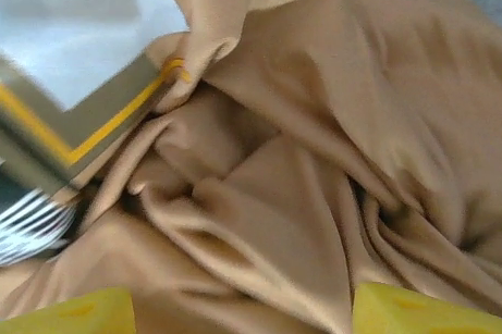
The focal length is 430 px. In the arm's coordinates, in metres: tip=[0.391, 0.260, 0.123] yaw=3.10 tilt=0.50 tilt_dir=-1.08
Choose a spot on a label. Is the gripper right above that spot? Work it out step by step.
Label: pixel (43, 26)
Spot straight below the gripper: (303, 218)
Gap right in the image ≈ -0.046 m
Gap up in the image ≈ 0.064 m
Image right, in the arm's axes = (cos(yaw), sin(yaw)) = (cos(3.10), sin(3.10)) = (-0.999, 0.042)
Image up, in the arm's axes = (-sin(yaw), cos(yaw)) = (-0.042, -0.999)
Move = gap right × image right + gap up × image up = -0.046 × (-0.999, 0.042) + 0.064 × (-0.042, -0.999) = (0.043, -0.066) m
Goal = tip + move = (0.391, 0.260) + (0.043, -0.066) = (0.434, 0.194) m
Length of the move = √(0.043² + (-0.066)²) = 0.079 m
Lined up (within 0.02 m)? 0.079 ≥ 0.02, so no
